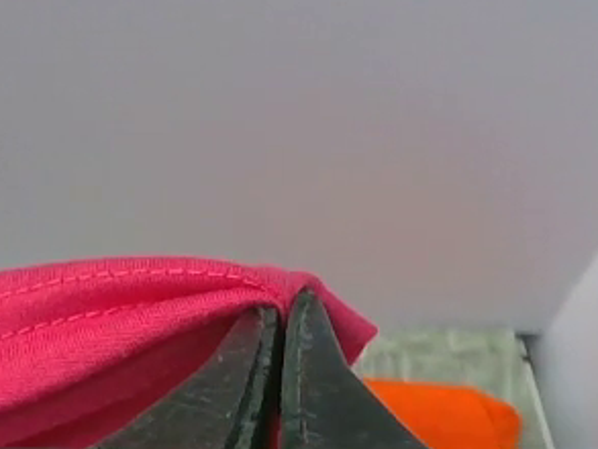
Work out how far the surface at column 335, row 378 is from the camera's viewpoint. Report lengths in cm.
10.1 cm

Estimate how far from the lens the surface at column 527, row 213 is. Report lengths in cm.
66.3 cm

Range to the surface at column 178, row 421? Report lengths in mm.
88 mm

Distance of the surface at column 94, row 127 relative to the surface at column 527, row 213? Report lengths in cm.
35.2 cm

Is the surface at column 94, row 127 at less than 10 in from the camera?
No

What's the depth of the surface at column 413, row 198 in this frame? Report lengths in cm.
64.1 cm

